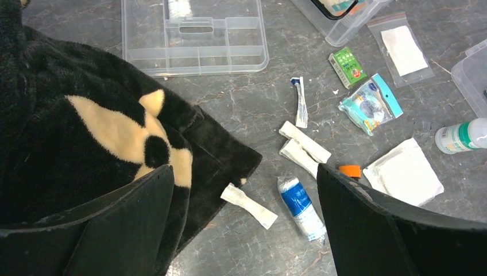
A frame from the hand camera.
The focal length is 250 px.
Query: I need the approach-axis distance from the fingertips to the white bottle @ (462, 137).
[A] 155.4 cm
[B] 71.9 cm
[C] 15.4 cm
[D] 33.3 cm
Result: [C]
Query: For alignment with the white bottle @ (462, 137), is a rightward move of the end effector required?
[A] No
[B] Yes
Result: [B]
